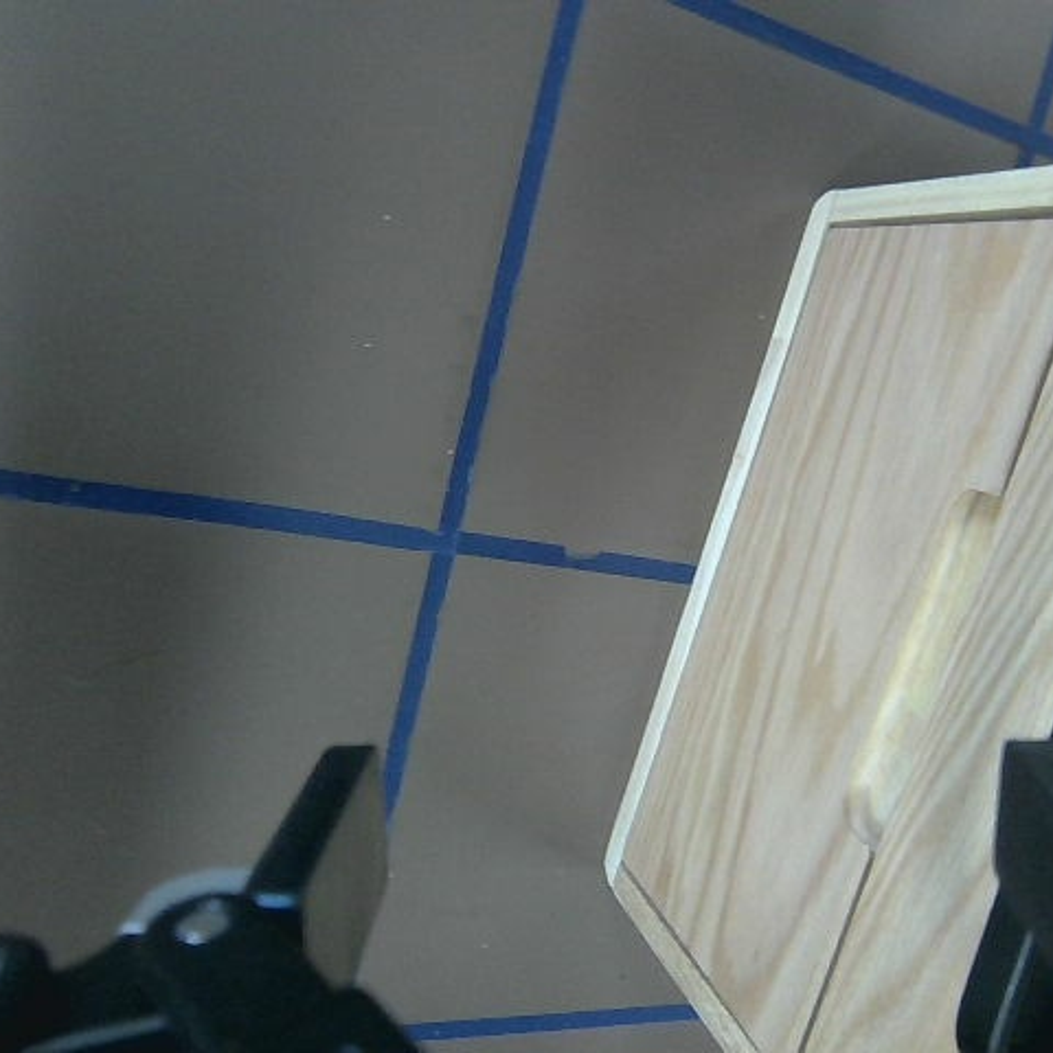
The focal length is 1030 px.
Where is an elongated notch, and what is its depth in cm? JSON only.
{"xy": [955, 564], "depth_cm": 33.6}
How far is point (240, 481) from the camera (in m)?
0.39
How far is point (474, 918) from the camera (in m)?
0.48
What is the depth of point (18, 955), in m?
0.10
